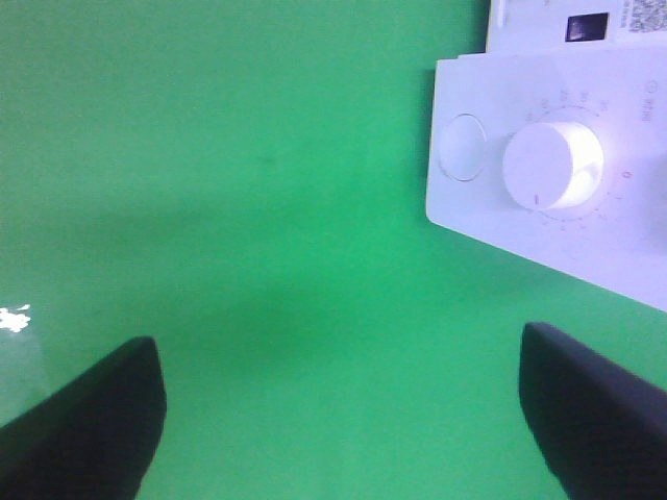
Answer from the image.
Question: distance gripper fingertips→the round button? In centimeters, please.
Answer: 17.8 cm

